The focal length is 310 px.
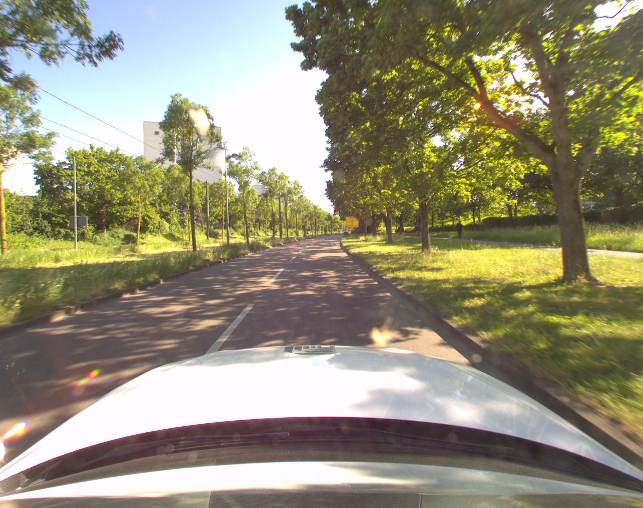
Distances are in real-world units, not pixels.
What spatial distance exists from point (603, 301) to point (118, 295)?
9598 mm

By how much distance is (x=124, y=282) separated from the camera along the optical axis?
7802mm

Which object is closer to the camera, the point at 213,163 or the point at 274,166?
the point at 213,163

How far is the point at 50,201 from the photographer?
123 ft

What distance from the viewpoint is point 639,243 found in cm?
1417

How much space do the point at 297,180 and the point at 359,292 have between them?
39.2 metres

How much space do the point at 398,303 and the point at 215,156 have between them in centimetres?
1163

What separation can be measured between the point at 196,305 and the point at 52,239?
3925 centimetres

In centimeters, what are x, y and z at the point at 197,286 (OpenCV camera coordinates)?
(-351, 88, 868)

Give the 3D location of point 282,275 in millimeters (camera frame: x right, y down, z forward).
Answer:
(-1347, 692, 10536)

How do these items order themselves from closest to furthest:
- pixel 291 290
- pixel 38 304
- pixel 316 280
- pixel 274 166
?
1. pixel 38 304
2. pixel 291 290
3. pixel 316 280
4. pixel 274 166

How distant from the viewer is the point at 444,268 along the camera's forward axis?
10297 mm

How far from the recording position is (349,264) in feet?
43.8

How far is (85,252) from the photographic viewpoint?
1813cm

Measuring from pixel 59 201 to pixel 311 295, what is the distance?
4535cm

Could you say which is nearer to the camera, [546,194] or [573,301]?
[573,301]

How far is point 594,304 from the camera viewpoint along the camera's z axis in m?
5.28

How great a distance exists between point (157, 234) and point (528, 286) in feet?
172

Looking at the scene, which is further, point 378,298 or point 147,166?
point 147,166

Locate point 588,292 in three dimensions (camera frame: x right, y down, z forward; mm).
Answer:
(4954, 688, 6194)

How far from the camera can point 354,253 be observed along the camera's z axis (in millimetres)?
17669

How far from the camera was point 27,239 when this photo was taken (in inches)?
1179

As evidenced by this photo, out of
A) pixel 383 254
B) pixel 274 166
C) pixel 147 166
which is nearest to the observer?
pixel 383 254
